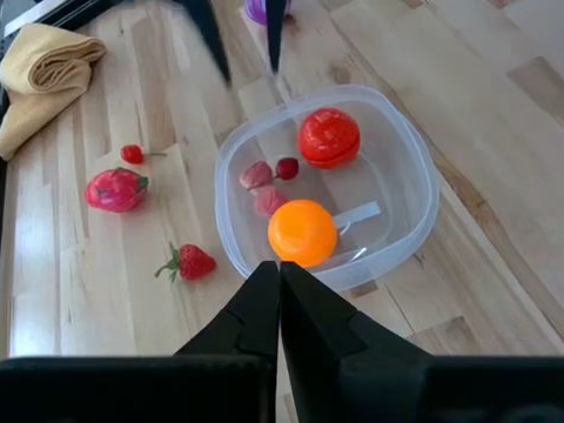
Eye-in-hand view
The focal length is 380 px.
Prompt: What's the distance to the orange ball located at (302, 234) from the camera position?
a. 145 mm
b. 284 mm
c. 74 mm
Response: b.

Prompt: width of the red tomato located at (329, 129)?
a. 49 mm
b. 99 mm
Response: a.

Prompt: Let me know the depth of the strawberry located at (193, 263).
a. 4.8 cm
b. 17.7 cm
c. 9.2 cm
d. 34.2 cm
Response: d.

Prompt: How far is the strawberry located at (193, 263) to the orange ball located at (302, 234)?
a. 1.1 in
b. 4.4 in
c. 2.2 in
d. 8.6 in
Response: b.

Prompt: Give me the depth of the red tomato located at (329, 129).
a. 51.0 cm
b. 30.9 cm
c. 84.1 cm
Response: b.

